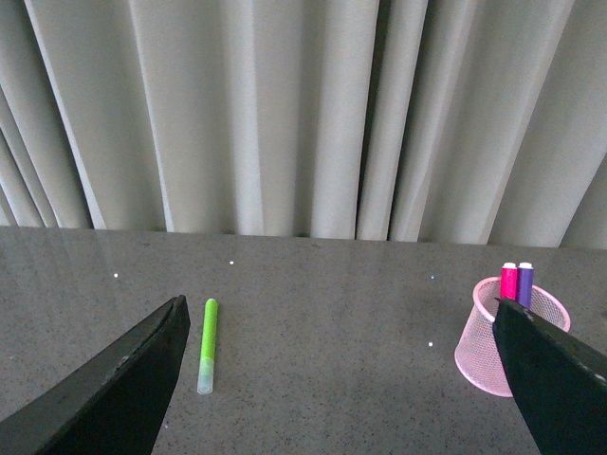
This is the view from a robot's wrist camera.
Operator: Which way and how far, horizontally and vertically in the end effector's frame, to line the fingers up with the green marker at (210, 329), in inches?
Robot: 4.7 in to the left; 10.1 in down
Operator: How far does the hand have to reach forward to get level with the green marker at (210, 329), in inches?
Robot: 10.1 in
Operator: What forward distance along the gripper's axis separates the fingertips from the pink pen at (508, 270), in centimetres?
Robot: 24.5 cm
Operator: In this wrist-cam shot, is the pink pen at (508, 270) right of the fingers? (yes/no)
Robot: yes
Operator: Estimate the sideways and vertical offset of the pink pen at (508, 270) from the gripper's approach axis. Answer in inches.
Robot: 8.2 in to the right; 6.4 in down
